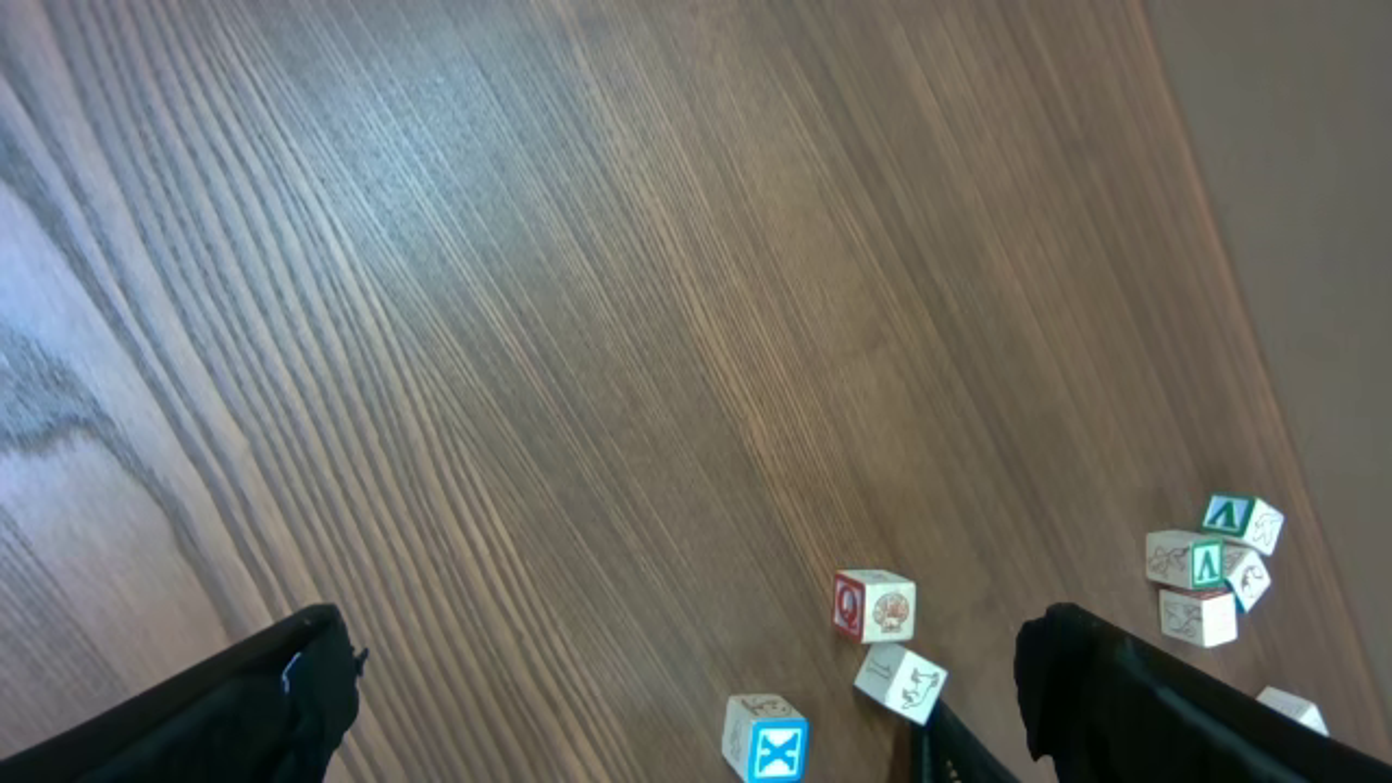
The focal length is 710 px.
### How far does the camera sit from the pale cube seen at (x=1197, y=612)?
43.8 centimeters

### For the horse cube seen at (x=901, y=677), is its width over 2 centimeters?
Yep

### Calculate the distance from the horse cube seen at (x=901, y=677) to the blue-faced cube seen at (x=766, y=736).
7.7 centimeters

